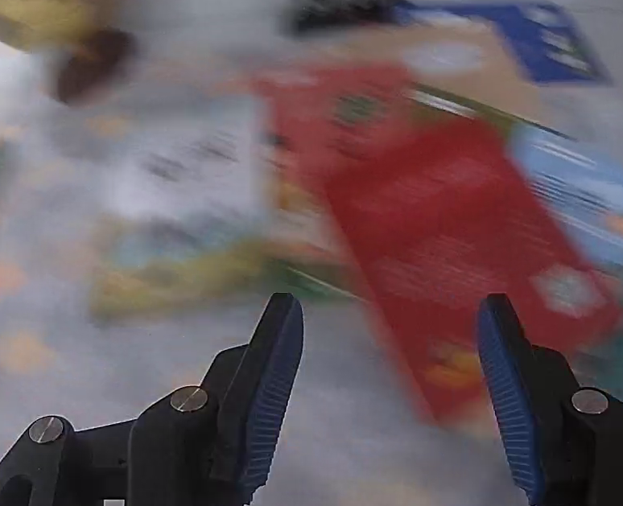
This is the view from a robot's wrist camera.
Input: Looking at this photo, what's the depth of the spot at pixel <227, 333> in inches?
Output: 14.5 inches
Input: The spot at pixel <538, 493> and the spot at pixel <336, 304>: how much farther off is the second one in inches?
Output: 11.8 inches
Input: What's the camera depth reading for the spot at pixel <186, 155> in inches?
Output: 18.1 inches
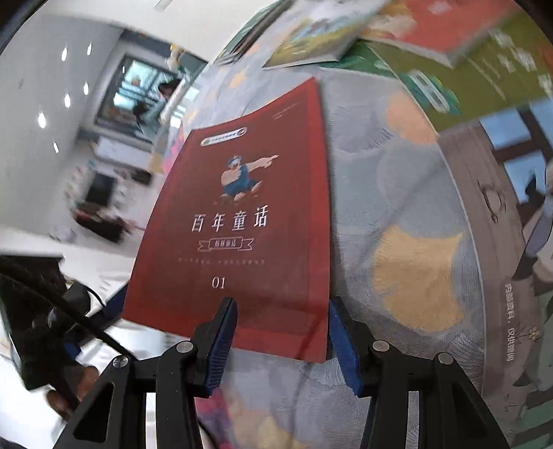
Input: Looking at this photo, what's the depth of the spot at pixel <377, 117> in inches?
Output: 4.6 inches
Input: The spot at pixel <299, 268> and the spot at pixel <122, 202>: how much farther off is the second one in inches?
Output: 123.8 inches
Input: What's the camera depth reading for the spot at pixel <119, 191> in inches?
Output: 128.0 inches
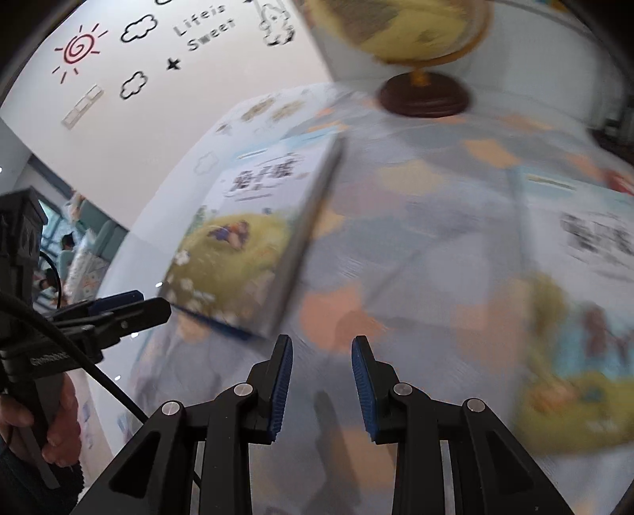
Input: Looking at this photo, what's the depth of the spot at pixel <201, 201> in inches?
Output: 12.3 inches
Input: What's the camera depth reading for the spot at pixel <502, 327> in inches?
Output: 4.5 inches
